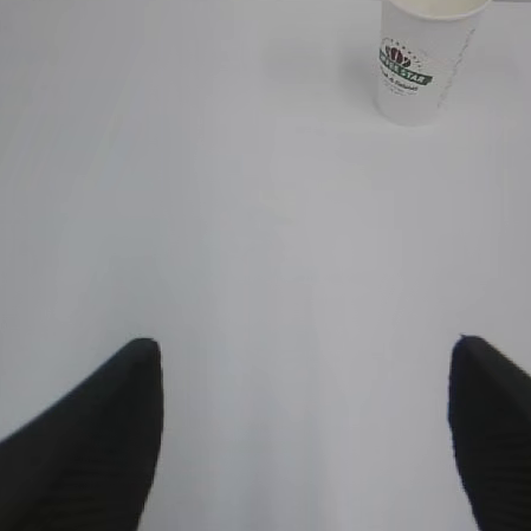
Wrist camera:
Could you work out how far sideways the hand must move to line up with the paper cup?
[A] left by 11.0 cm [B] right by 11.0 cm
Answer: B
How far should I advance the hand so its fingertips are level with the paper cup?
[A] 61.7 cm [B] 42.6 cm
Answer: B
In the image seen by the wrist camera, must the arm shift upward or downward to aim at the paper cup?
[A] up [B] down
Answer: A
